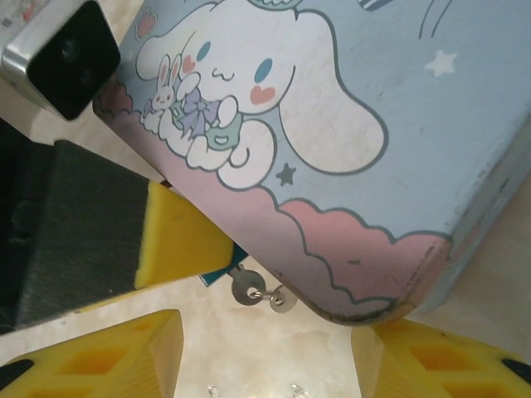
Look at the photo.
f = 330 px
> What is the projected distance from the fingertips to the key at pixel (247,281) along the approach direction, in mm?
36
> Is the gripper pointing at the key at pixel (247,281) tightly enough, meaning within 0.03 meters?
yes
